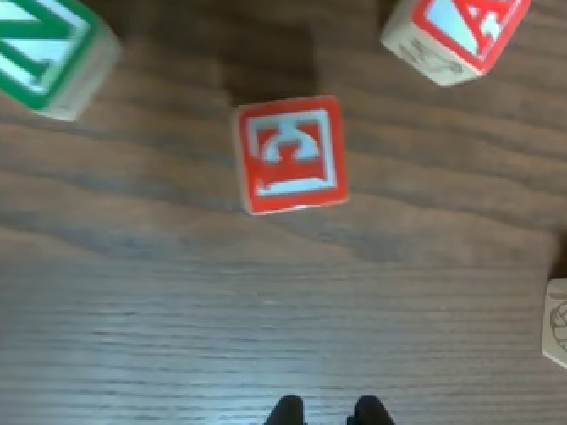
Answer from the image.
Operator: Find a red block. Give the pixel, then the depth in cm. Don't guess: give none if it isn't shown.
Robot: (291, 154), 15.4 centimeters
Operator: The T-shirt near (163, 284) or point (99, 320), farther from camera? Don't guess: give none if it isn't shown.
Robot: none
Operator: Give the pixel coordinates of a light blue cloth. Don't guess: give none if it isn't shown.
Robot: none
